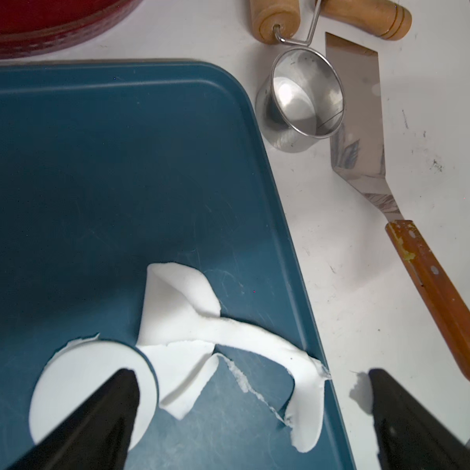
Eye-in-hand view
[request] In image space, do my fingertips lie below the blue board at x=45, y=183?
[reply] yes
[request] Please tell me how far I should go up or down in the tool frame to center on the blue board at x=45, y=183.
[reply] 4.1 centimetres up
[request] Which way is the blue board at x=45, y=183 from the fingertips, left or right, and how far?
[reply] 12.3 centimetres to the left
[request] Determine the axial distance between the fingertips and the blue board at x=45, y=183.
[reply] approx. 8.9 centimetres
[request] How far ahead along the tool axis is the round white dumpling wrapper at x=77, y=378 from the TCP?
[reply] approx. 3.5 centimetres
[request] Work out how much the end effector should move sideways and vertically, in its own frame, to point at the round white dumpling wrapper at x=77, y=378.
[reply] 10.0 centimetres to the left, then 5.0 centimetres down
